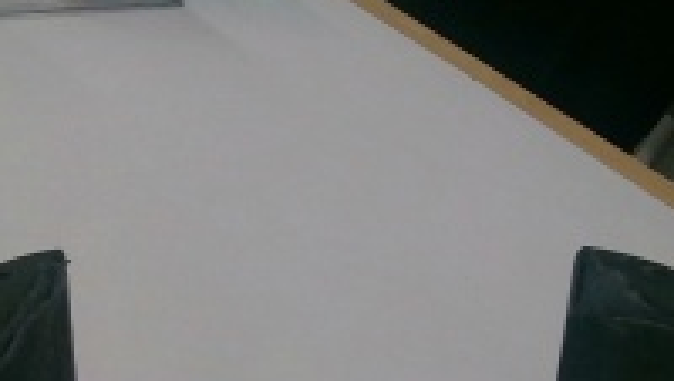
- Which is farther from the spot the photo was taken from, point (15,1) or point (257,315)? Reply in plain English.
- Point (15,1) is further.
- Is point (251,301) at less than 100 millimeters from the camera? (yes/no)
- No.
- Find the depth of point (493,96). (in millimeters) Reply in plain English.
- Its depth is about 457 millimeters.
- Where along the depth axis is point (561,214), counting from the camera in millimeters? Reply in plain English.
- About 363 millimeters from the camera.
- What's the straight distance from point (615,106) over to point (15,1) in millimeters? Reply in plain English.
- Somewhere around 1534 millimeters.
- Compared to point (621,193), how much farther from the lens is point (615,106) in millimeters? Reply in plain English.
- by 1258 millimeters
